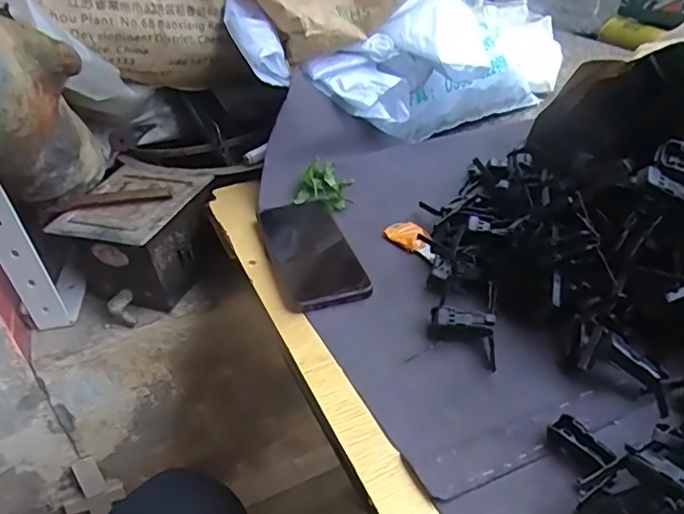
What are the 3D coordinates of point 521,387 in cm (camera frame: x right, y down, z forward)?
(13.2, 9.6, 41.7)

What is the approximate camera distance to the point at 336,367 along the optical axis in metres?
0.44

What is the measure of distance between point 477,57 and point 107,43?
0.52m

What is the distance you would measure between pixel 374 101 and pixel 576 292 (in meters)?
0.39

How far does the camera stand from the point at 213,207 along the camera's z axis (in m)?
0.64

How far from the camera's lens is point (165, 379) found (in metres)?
0.69

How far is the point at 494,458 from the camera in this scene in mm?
372

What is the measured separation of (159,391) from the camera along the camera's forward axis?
2.265ft

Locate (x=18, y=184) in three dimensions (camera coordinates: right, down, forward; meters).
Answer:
(-0.314, -0.071, 0.549)

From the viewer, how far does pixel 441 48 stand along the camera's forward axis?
74.1 centimetres

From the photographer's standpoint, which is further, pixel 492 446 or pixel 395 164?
pixel 395 164

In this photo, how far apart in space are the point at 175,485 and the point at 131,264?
9.97 inches

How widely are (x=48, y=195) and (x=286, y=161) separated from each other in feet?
0.87

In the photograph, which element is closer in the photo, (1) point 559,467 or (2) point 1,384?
(1) point 559,467

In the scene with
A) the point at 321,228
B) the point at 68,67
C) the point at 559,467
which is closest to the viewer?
the point at 559,467

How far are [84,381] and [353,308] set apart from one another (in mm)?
346

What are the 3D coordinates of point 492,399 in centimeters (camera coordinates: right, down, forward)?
(10.9, 10.3, 41.2)

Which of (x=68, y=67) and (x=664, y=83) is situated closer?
(x=664, y=83)

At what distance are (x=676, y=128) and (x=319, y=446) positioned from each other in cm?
66.6

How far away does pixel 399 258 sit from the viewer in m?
0.56

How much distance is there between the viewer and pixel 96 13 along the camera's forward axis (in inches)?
22.23

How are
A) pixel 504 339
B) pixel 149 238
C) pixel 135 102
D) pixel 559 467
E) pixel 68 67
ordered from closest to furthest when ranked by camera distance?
pixel 559 467 → pixel 504 339 → pixel 68 67 → pixel 149 238 → pixel 135 102

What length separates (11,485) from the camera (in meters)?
0.67
